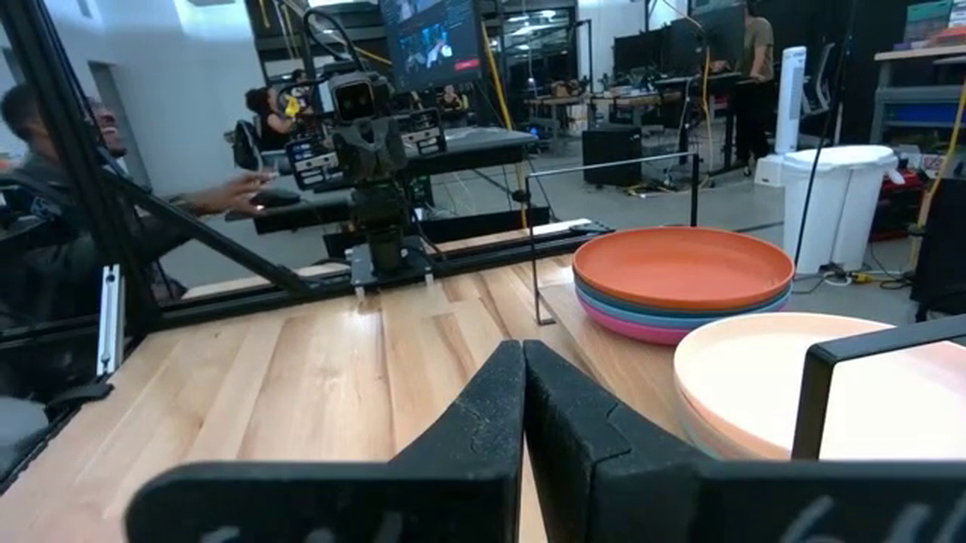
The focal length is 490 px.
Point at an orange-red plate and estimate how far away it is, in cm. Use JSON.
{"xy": [669, 266], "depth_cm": 50.6}
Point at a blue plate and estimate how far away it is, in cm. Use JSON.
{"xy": [606, 299], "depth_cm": 43.2}
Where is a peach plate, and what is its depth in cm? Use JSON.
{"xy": [897, 400], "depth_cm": 29.6}
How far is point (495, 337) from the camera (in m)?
0.58
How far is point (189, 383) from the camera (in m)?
0.56
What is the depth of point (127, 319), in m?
0.68
